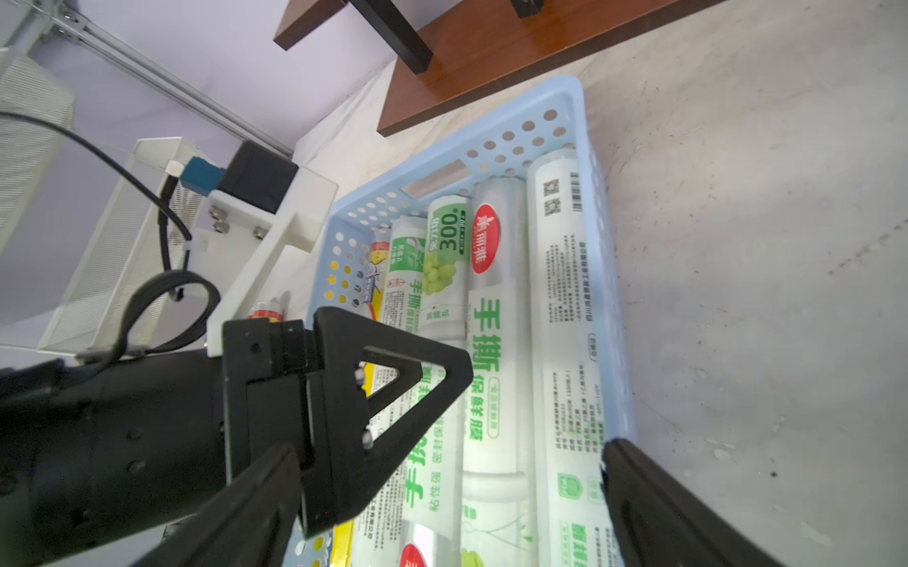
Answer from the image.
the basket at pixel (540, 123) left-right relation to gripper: right
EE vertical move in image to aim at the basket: up
